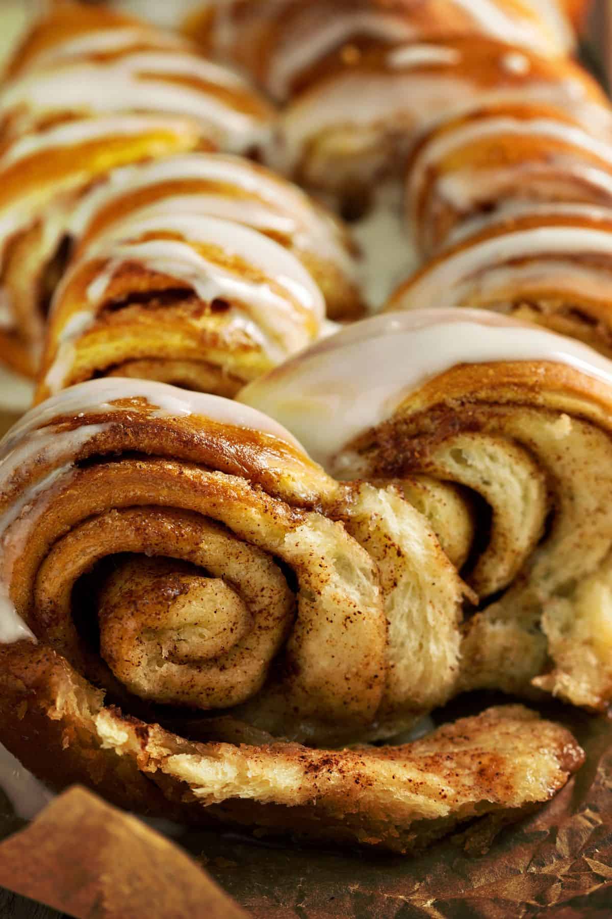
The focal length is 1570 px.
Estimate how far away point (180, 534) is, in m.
0.34
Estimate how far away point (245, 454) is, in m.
0.35
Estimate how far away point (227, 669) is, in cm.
35.5
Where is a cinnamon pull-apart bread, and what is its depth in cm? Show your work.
Position in the image: (181, 303)
Opposite edges: (49, 316), (319, 289)
Size in pixels = sqrt((319 - 49)^2 + (316 - 289)^2) = 271 px
True size ≈ 7.0 cm
Depth = focal length * true size / size in pixels = 1570 * 7.0 / 271 = 40.6 cm
